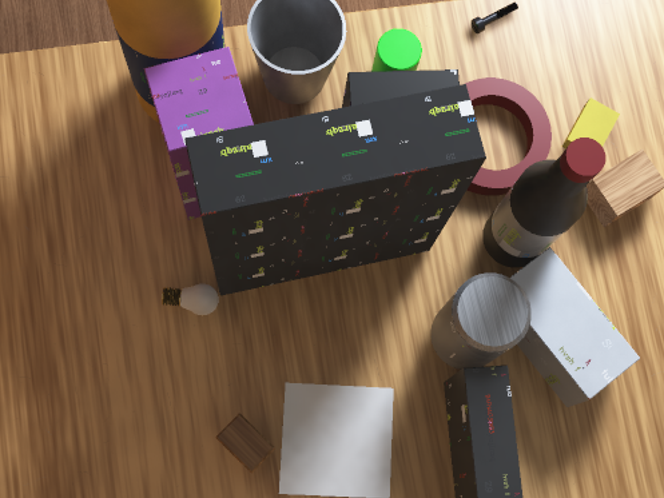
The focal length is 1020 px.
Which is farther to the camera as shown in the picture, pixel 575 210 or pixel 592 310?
pixel 592 310

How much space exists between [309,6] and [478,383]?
0.376 m

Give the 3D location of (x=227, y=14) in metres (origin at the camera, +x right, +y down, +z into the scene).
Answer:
(-0.174, -0.394, 1.727)

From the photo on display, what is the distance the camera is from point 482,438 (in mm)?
822

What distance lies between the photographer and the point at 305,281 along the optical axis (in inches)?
37.32

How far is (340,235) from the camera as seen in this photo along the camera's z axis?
0.823 m

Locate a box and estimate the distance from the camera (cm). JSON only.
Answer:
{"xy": [569, 333], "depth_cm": 88.0}

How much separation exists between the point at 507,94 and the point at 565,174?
242mm

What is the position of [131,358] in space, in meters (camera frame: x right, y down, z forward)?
(-0.180, 0.099, 0.921)

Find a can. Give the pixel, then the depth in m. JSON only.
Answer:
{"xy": [481, 321], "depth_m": 0.823}

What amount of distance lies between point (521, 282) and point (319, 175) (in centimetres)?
27.2

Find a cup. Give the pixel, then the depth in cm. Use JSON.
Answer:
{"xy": [295, 40], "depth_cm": 99.1}

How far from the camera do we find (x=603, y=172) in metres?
0.949

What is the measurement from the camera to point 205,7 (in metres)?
0.780

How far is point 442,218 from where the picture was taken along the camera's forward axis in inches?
33.36

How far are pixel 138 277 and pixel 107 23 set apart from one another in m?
0.888

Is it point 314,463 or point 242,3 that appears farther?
point 242,3

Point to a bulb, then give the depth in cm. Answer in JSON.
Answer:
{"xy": [193, 298], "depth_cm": 91.1}

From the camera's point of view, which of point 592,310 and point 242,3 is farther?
point 242,3

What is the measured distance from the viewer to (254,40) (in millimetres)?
920

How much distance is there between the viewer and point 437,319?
906 millimetres
